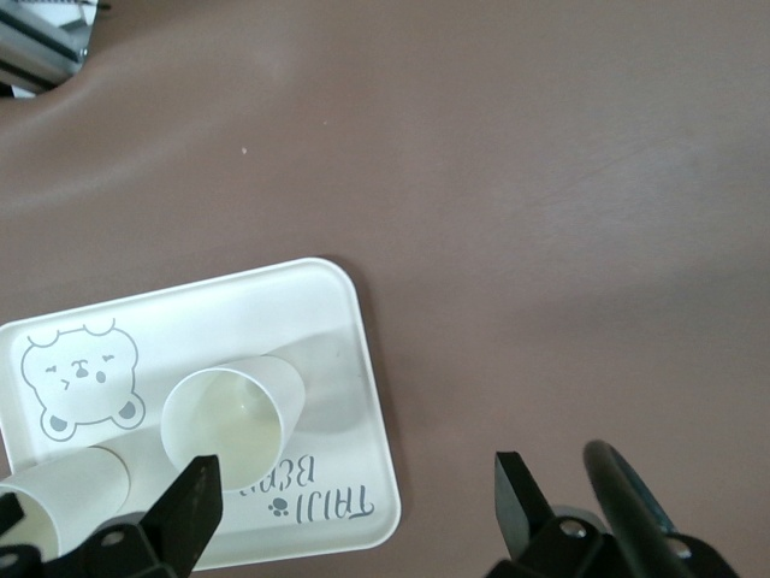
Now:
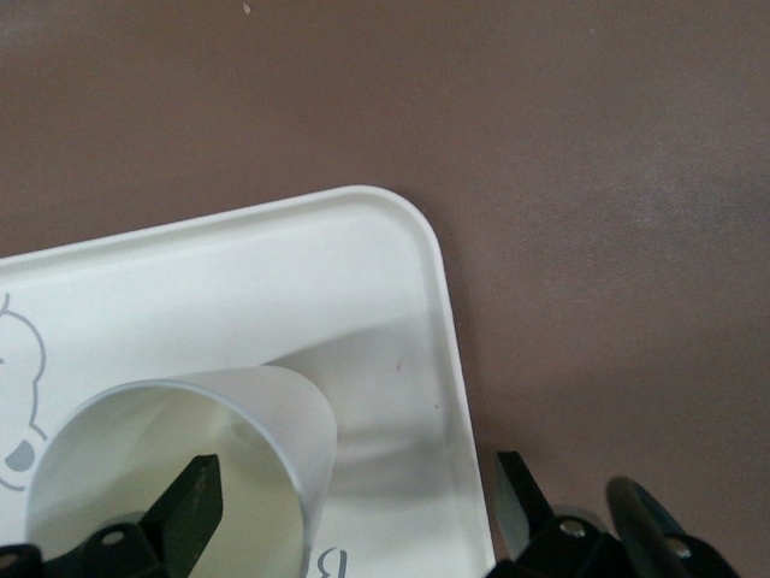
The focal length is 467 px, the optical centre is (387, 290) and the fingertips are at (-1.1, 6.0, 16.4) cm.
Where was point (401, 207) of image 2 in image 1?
[333, 269]
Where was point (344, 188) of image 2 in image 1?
[301, 259]
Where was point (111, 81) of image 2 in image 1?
[169, 195]
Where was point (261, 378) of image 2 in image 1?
[262, 363]
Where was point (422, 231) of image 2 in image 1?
[345, 282]
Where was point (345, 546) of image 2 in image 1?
[312, 453]
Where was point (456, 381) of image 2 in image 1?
[367, 361]
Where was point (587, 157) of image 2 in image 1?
[440, 232]
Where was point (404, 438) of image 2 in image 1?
[342, 392]
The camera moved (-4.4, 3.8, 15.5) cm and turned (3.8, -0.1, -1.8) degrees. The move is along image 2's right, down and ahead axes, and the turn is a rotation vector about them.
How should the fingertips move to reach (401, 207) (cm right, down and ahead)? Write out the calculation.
Match in image 1: (333, 269)
Lens distortion: small
Without the rotation = (333, 269) rotated by (-3.8, 0.1, 1.8) degrees = (334, 298)
Shift in y = 298 − 207 = 91 px
Pixels from centre = 298 − 290 = 8 px
Depth = (focal length × move down − pixels from centre × move ahead) / shift = (467 × 3.8 − 8 × 15.5) / 91 = (1774.6 − 124) / 91 = 1650.6 / 91 = 18.1 cm
Right of the camera = (x − centre x) × depth / focal length = (401 − 387) × 18.1 / 467 = 0.5 cm
Down from the camera = (y − centre y) × depth / focal length = (207 − 290) × 18.1 / 467 = -3.2 cm
From the fingertips = (right, down, depth) − fingertips = (0.5, -3.2, 18.1) − (-1.1, 6.0, 16.4) = (1.6, -9.2, 1.7) cm
Between the fingers? no
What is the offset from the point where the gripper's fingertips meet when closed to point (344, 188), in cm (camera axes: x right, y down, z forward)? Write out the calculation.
Match in image 1: (301, 259)
Lens distortion: small
Without the rotation = (301, 259) rotated by (-3.8, 0.1, 1.8) degrees = (303, 287)
Shift in y = 287 − 188 = 99 px
Pixels from centre = 287 − 290 = -3 px
Depth = (focal length × move down − pixels from centre × move ahead) / shift = (467 × 3.8 − (-3) × 15.5) / 99 = (1774.6 − (-46.5)) / 99 = 1821.1 / 99 = 18.4 cm
Right of the camera = (x − centre x) × depth / focal length = (344 − 387) × 18.4 / 467 = -1.7 cm
Down from the camera = (y − centre y) × depth / focal length = (188 − 290) × 18.4 / 467 = -4.0 cm
From the fingertips = (right, down, depth) − fingertips = (-1.7, -4.0, 18.4) − (-1.1, 6.0, 16.4) = (-0.6, -10.0, 2.0) cm
Between the fingers? no
